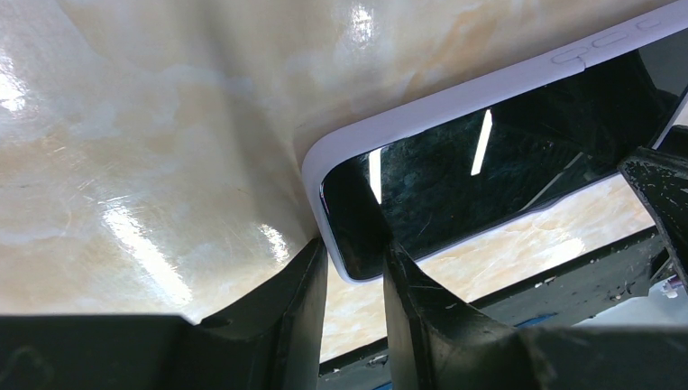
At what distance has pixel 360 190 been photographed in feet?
0.393

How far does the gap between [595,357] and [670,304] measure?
54.7 cm

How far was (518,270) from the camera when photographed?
239 millimetres

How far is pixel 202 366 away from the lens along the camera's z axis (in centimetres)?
3.9

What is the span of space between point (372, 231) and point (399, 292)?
45 millimetres

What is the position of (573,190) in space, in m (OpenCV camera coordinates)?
(0.101, -0.002, 0.169)

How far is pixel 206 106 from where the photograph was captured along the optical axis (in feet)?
0.318

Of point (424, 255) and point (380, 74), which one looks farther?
point (424, 255)

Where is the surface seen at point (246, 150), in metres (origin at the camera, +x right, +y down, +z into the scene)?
(-0.027, -0.012, 0.110)

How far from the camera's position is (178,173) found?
0.107 m

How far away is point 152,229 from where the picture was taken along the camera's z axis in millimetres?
117

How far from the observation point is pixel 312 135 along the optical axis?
0.114m

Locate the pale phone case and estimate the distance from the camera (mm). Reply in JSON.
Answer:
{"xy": [468, 91], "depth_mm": 114}

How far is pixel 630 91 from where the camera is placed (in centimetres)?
13.2

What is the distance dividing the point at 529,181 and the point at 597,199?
0.090 metres

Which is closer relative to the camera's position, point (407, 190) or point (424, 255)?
point (407, 190)

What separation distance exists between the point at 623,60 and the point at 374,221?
9.3 cm

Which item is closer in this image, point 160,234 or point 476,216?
point 160,234
